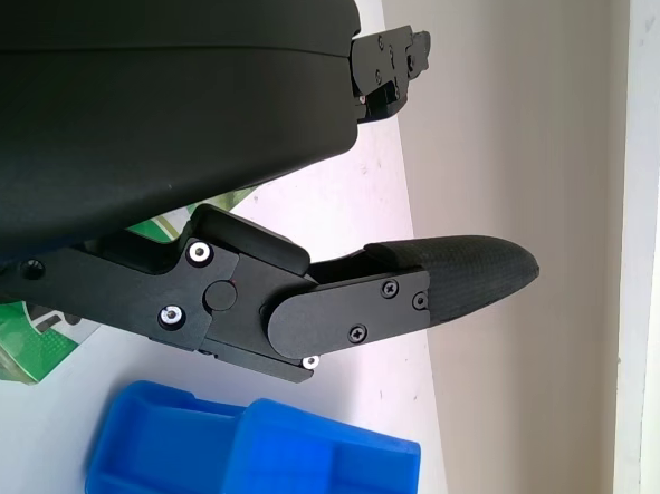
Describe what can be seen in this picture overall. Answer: A black, jointed robotic gripper reaches in from the left over a white surface. A plastic container and part of a printed package lie on the surface. A plain, pale area runs along the right side of the picture.
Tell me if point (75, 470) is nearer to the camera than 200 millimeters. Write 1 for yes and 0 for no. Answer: 1
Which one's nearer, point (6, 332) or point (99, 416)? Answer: point (6, 332)
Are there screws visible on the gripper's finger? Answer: Yes, screws are visible on the gripper's finger.
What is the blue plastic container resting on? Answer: The blue plastic container is resting on a white surface.
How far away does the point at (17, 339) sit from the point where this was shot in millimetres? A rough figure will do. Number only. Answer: 78
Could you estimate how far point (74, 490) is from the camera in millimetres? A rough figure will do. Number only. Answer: 103
